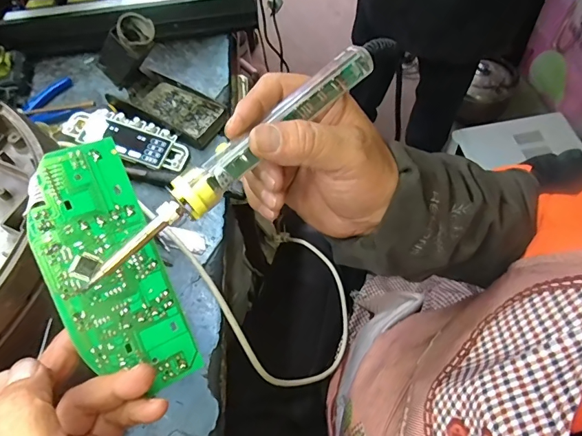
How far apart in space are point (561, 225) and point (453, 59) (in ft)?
2.675

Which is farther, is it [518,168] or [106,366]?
[518,168]

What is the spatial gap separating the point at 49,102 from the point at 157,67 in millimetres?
169

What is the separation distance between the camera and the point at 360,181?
0.260 m

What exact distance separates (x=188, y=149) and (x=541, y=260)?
1.398ft

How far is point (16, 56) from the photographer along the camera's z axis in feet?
2.131

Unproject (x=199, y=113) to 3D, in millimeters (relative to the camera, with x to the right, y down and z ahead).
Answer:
(-128, -146, 591)

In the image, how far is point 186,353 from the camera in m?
0.270

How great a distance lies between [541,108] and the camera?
5.542ft

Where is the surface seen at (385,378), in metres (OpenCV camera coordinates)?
(0.088, 0.150, 0.394)

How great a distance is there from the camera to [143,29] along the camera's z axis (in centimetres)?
50.6

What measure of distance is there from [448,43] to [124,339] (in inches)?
36.96

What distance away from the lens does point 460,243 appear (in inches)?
12.62

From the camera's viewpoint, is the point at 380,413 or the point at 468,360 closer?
the point at 468,360

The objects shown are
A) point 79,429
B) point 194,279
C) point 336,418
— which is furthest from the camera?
point 336,418

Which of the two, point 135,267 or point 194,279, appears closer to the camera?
point 135,267

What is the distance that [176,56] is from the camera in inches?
26.81

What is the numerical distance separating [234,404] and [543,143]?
119.6cm

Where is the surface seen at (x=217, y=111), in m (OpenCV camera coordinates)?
(-0.103, -0.148, 0.589)

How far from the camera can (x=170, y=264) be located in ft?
1.545

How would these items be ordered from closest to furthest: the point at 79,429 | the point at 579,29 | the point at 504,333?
1. the point at 79,429
2. the point at 504,333
3. the point at 579,29

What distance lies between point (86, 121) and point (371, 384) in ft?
1.550

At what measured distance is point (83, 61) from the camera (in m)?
0.685
